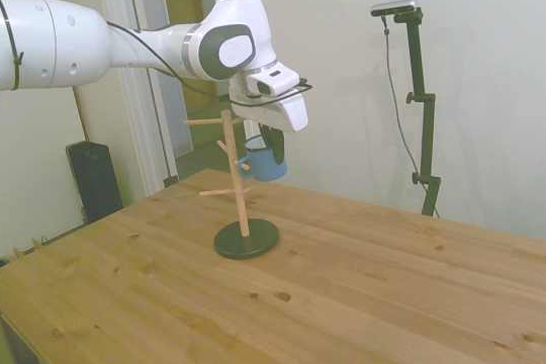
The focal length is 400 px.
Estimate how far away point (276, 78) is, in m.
0.701
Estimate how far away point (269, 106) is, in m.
0.748
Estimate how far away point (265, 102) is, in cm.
75.3
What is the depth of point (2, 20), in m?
0.421
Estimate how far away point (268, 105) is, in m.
0.750
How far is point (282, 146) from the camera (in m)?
0.819
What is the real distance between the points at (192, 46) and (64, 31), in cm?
20.8
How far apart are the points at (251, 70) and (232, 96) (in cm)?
13.9
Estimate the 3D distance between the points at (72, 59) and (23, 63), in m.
0.050
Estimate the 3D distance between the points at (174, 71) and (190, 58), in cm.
7.6
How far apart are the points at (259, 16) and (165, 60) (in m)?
0.179
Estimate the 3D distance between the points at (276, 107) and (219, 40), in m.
0.173
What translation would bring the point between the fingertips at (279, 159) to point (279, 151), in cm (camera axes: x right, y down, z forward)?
-0.1, -1.8, -2.0
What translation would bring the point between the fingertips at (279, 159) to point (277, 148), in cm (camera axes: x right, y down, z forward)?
-0.5, -2.5, -2.8
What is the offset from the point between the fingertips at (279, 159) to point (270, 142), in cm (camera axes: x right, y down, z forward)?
-1.9, -3.7, -2.6
